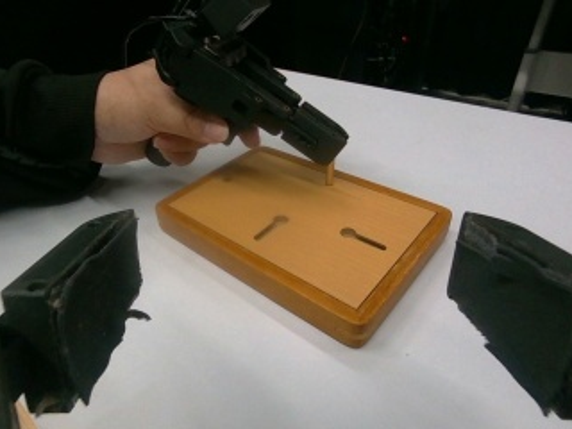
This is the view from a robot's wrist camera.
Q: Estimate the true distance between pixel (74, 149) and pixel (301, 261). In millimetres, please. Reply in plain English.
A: That's roughly 200 mm.
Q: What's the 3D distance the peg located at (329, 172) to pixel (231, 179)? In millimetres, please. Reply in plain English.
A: 77 mm or so.
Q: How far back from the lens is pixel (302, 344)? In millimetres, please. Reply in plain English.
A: Approximately 207 mm.
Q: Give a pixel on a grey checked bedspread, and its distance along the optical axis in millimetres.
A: This photo doesn't show any grey checked bedspread.
